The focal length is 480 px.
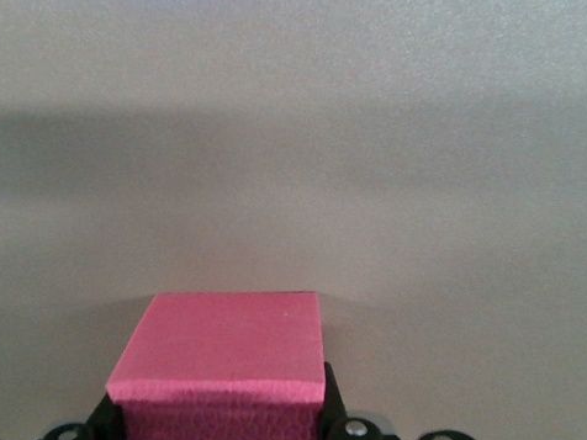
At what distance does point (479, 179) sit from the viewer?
0.165 meters

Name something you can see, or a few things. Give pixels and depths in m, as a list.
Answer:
- bright pink block (218, 349): 0.134 m

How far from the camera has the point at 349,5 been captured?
0.481 ft

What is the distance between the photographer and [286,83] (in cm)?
15.3

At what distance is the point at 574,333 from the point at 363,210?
0.093 metres

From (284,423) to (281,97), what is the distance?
9.7 cm

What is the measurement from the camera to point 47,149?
15.7 cm

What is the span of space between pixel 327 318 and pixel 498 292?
0.062 meters

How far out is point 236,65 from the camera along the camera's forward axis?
151mm

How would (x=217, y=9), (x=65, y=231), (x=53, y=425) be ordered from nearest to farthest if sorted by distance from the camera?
(x=217, y=9)
(x=65, y=231)
(x=53, y=425)

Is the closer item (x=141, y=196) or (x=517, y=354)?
(x=141, y=196)

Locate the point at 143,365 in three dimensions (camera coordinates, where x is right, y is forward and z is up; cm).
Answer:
(-4.0, 12.7, -3.9)

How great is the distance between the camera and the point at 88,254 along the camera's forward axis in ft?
0.555

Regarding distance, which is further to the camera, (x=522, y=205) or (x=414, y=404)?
(x=414, y=404)

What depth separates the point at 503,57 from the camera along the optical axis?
153mm

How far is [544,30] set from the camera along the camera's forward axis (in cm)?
15.1

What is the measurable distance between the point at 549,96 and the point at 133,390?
15.3cm

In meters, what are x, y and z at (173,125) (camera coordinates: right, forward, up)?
(-0.040, 0.156, 0.032)
